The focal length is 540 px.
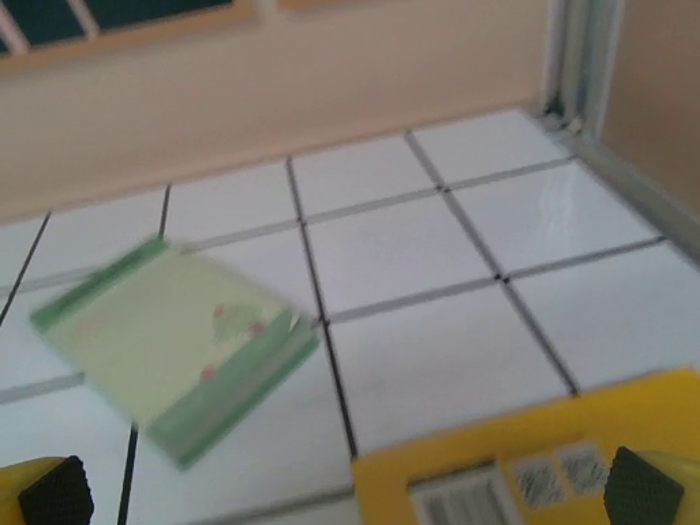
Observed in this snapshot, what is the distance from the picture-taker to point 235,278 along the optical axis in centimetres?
31.0

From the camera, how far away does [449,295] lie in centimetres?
29.3

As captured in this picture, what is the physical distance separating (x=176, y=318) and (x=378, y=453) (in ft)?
0.463

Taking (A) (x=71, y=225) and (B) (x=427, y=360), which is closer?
(B) (x=427, y=360)

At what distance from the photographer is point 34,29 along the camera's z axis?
39.2 cm

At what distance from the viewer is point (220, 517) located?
0.688ft

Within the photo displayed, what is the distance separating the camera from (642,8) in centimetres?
40.2

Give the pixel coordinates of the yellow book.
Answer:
[581,435]

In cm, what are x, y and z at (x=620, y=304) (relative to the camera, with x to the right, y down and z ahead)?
(13.4, 2.1, 27.0)

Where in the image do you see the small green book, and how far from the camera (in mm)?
(179, 341), 275 mm

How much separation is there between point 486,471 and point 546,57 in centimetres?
39.1

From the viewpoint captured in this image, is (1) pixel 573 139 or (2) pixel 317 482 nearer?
(2) pixel 317 482

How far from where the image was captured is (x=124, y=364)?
10.76 inches

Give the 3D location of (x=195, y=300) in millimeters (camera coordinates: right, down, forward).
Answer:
(-87, 22, 301)

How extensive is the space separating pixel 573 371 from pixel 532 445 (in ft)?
0.181

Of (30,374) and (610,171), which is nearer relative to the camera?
(30,374)

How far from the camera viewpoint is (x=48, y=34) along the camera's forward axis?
1.299 ft

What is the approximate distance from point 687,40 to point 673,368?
9.87 inches

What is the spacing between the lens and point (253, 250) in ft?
1.151
